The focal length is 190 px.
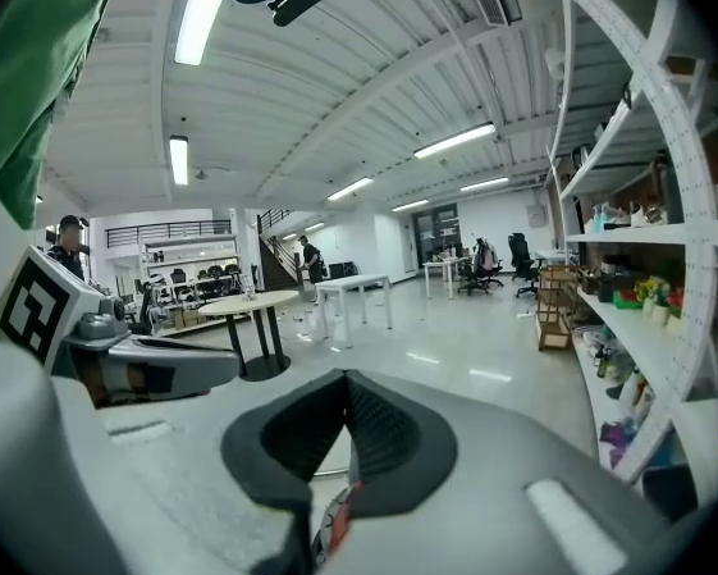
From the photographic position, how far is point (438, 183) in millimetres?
4404

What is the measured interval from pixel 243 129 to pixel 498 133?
345.9cm

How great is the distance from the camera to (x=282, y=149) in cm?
237.3

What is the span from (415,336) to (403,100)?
2866mm

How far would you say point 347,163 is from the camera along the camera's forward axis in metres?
3.135

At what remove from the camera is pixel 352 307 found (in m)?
4.003

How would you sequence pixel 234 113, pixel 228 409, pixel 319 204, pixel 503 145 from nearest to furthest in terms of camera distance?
pixel 228 409 → pixel 234 113 → pixel 503 145 → pixel 319 204

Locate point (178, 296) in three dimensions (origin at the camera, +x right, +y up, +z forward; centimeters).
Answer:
(-332.4, -21.6, 272.7)

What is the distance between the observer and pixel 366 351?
2.074 m

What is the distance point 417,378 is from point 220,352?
5.351 ft

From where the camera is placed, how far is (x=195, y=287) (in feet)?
9.762

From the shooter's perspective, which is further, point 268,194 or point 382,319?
point 268,194

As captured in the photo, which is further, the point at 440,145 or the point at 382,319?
the point at 382,319

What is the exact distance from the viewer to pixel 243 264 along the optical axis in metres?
3.779

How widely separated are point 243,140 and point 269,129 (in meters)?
0.413

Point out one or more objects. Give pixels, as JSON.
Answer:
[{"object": "red vacuum cleaner", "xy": [329, 525]}]

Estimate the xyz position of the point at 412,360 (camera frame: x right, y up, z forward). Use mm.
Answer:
(513, -696, 1760)

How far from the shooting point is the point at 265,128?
184.6cm
